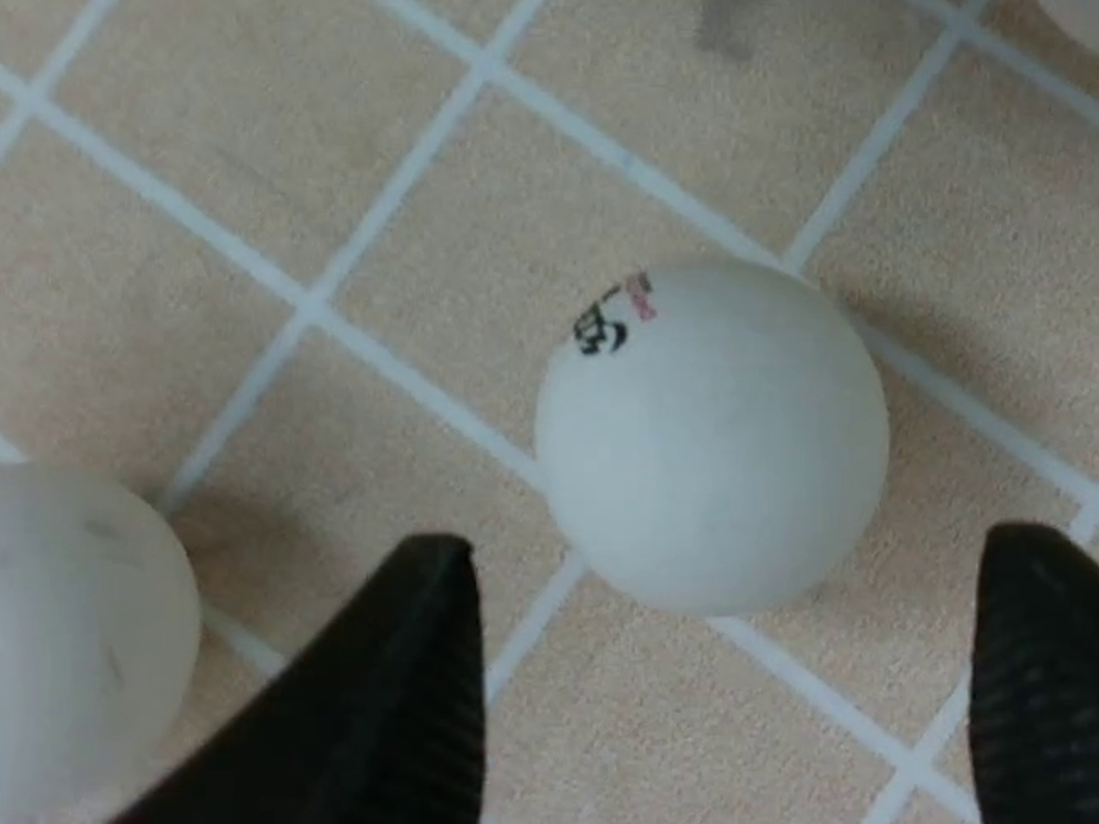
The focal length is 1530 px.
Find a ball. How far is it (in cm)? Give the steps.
Position in the image: (709, 421)
Edges: (712, 260), (712, 615)
Span in pixels = 615 - 260 = 355 px
Real span ≈ 3.9 cm
Distance = focal length × real span / span in pixels = 1530 × 3.9 / 355 = 16.8 cm
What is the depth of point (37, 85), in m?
0.209
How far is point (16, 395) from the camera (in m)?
0.206
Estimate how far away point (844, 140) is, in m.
0.198
